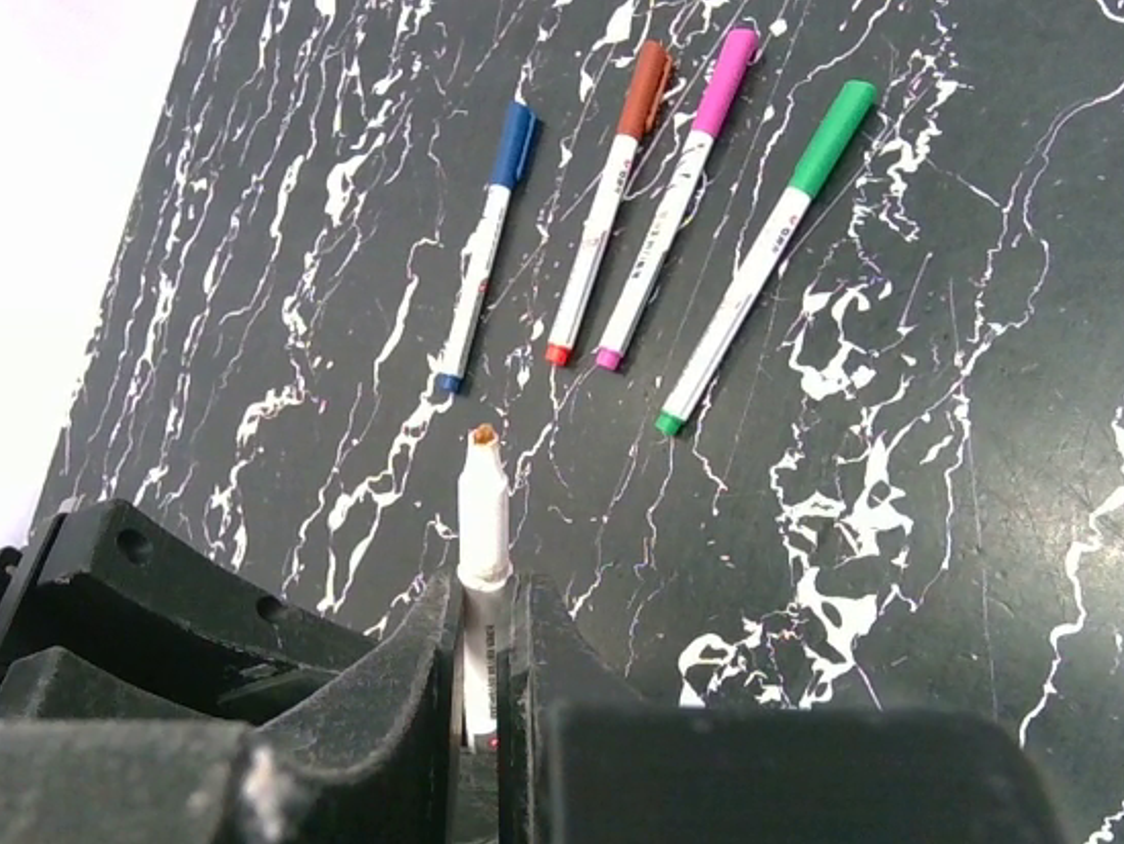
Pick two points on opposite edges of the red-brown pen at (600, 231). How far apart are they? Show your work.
Physical span ≈ 14.0 cm
Edges: (558, 363), (661, 44)
Span in pixels = √((661 - 558)² + (363 - 44)²) = 335 px
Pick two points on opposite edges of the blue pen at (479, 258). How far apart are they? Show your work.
Physical span ≈ 13.9 cm
Edges: (441, 390), (524, 105)
Span in pixels = √((524 - 441)² + (390 - 105)²) = 297 px
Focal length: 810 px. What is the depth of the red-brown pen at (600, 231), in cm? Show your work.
Distance from the camera = focal length · physical span / span in pixels = 810 · 14.0 / 335 = 33.9 cm
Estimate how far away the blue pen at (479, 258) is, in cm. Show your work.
Distance from the camera = focal length · physical span / span in pixels = 810 · 13.9 / 297 = 37.9 cm
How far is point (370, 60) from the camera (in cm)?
46.8
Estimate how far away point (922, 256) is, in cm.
26.9
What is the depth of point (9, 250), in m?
0.601
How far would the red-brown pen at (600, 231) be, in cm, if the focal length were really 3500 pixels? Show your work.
Distance from the camera = focal length · physical span / span in pixels = 3500 · 14.0 / 335 = 146.3 cm
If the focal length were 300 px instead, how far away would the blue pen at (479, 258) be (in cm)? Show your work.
Distance from the camera = focal length · physical span / span in pixels = 300 · 13.9 / 297 = 14.0 cm
